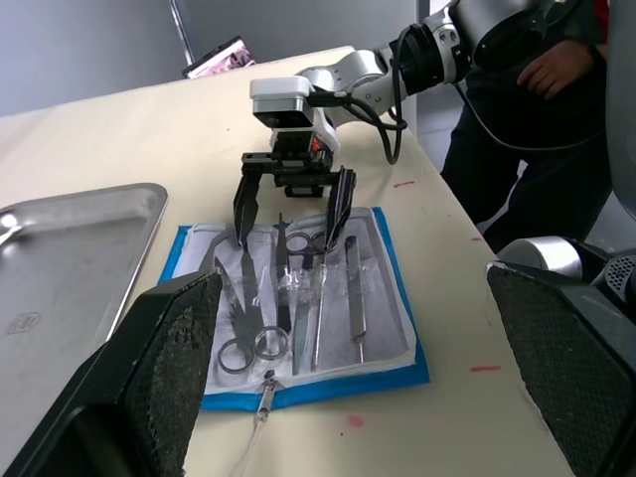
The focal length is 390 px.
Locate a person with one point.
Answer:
(537, 100)

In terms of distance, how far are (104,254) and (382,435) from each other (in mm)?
295

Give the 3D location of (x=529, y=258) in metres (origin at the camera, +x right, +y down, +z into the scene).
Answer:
(0.223, 0.023, 0.414)

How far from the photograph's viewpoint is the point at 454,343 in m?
0.235

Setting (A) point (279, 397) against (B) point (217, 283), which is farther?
(A) point (279, 397)

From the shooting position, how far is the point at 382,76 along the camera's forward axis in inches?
14.29

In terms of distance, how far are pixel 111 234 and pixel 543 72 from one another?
0.818 metres

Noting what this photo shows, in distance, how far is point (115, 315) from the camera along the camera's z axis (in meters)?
0.295

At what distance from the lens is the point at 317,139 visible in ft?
1.085

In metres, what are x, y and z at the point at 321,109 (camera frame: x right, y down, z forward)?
(0.001, -0.107, 0.326)

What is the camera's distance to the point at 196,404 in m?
0.080

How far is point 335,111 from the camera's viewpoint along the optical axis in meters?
0.372

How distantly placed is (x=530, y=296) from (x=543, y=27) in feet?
1.081

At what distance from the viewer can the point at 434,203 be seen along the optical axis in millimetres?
340

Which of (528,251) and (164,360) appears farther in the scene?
(528,251)

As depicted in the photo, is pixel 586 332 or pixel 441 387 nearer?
pixel 586 332

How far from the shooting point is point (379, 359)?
0.764 feet

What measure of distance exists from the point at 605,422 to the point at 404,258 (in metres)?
0.235
